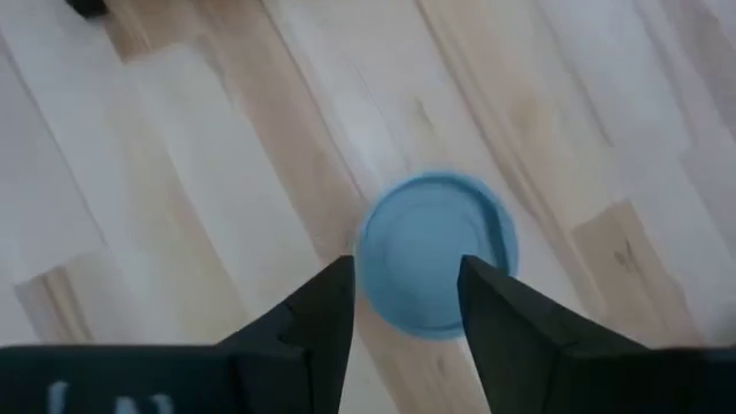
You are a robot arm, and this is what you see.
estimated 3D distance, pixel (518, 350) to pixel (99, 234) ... 0.198m
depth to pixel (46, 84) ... 0.189m
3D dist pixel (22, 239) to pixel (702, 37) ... 0.398m
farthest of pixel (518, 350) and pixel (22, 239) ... pixel (22, 239)
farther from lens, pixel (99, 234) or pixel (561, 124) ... pixel (561, 124)
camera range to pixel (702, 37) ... 0.231m
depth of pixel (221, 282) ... 0.183m
